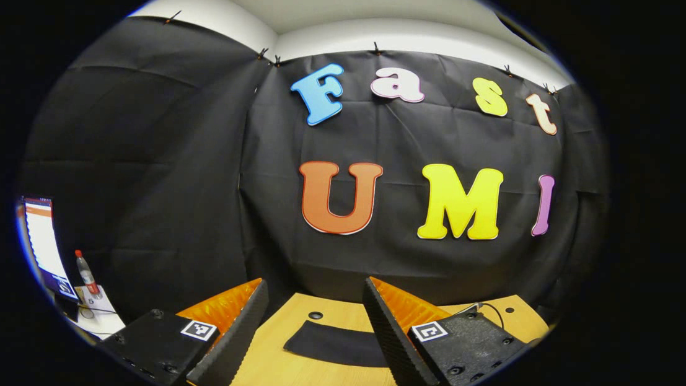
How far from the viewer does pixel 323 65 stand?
67.7 cm

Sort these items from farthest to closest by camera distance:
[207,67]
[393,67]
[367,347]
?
[393,67] > [207,67] > [367,347]

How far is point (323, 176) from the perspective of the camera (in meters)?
0.640

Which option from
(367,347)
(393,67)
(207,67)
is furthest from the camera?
(393,67)

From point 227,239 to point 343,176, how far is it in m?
0.502

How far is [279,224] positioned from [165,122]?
22.10 inches

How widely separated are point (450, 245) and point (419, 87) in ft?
2.059

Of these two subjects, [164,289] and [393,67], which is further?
[393,67]

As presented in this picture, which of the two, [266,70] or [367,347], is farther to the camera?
[266,70]

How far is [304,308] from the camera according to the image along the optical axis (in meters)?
0.562

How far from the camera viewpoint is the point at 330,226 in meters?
0.627

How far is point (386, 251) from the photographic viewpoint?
585 mm

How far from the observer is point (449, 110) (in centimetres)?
57.1

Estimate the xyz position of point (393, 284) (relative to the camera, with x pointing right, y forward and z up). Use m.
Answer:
(0.176, 0.576, -0.336)

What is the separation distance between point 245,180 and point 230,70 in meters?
0.522

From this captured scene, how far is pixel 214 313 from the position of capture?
0.071 metres

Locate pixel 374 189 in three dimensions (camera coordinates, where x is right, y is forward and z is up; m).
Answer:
(0.099, 0.612, 0.011)

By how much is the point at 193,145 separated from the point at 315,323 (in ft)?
2.455

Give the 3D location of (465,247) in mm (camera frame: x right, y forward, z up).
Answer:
(409, 540, -194)

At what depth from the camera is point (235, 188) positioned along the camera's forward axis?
660 millimetres

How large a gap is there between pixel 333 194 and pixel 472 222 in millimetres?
475

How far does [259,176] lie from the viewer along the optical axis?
659mm

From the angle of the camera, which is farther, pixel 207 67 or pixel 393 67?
pixel 393 67
